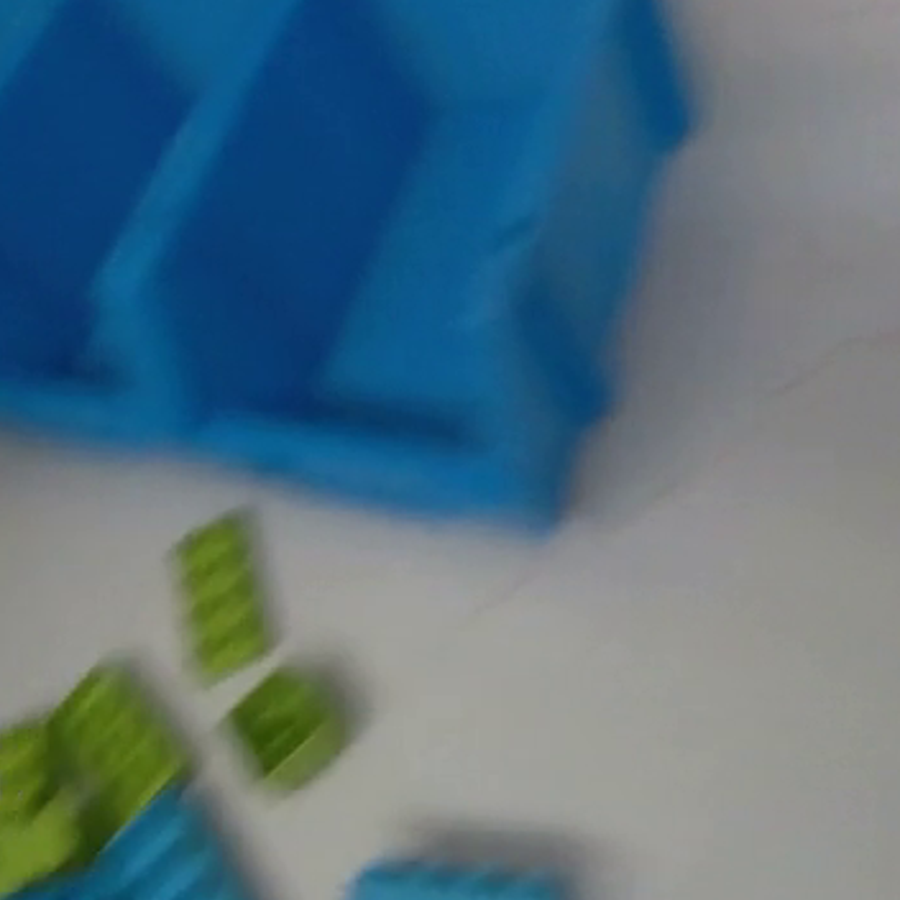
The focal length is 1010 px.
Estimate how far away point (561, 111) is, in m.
0.320
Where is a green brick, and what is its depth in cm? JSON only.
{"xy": [290, 727], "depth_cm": 35.0}
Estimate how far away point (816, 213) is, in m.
0.394
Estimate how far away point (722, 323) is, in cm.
38.5
